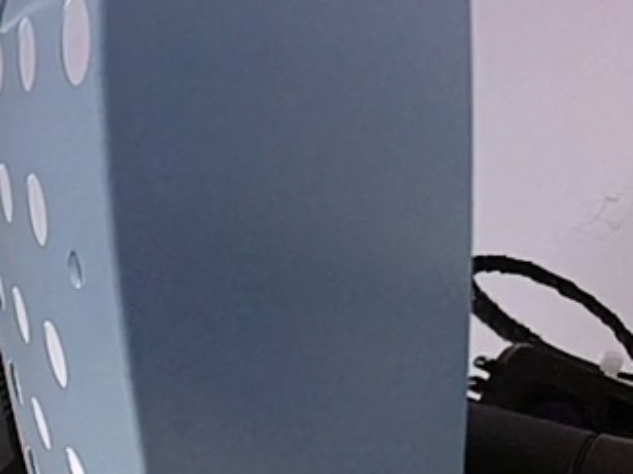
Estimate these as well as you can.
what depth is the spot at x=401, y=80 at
about 6.1 cm
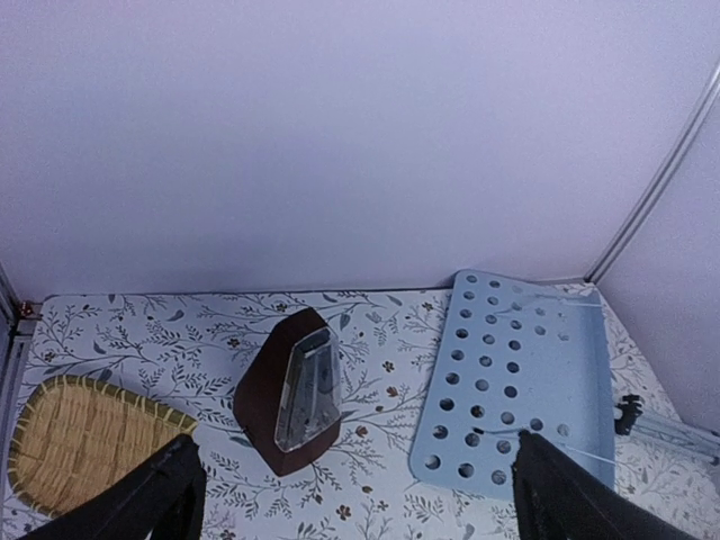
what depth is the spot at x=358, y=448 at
about 42.2 cm
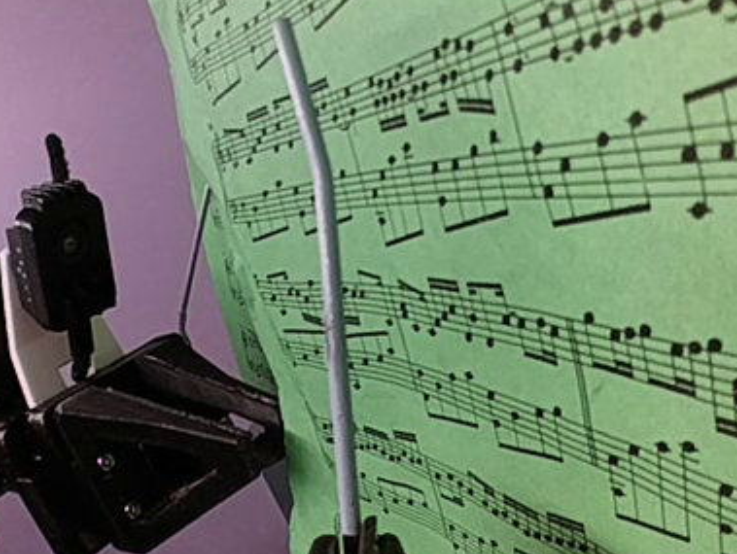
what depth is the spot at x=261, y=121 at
about 16.3 cm
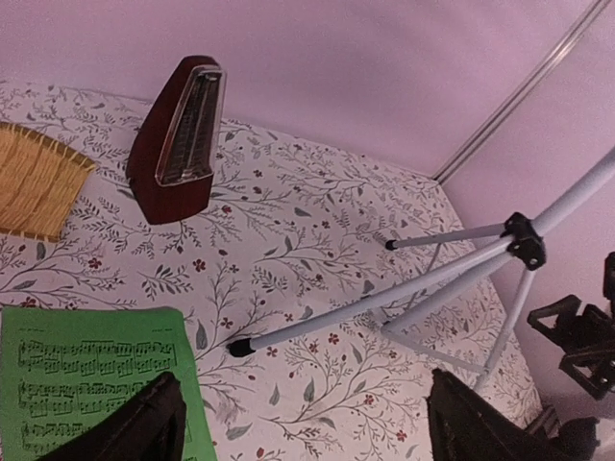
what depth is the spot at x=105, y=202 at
about 36.5 cm
